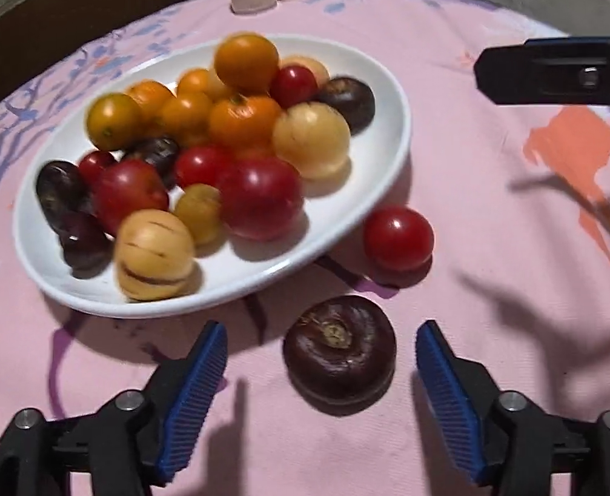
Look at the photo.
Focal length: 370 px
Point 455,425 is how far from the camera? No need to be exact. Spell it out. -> Three inches
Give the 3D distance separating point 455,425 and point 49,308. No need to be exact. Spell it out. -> Eight inches
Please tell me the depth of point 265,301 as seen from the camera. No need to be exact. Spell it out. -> Seven inches
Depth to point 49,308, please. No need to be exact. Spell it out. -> Seven inches
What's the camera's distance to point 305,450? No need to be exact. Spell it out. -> Five inches
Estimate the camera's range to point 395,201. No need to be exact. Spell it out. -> Eight inches
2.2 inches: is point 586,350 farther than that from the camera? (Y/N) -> Y
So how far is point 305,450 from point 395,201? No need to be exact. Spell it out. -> Five inches
